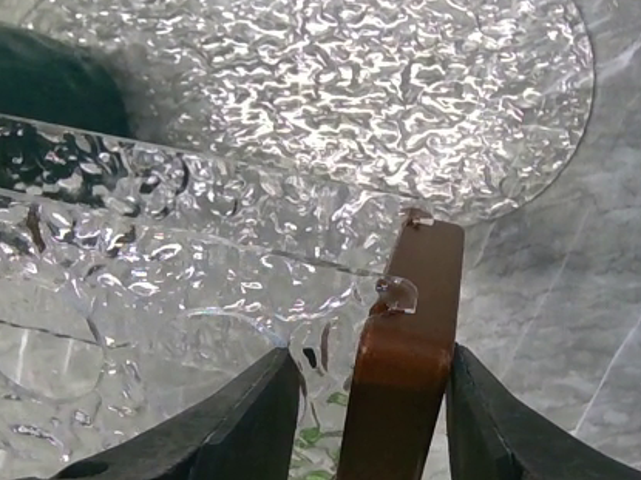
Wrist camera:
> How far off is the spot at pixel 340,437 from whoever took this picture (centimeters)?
13.9 cm
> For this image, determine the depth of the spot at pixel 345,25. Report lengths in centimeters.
27.5 cm
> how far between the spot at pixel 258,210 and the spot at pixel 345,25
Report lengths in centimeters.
13.4 cm
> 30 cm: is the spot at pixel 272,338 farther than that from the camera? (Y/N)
N
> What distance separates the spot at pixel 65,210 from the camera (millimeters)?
144 mm
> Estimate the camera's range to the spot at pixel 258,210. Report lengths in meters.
0.177 m
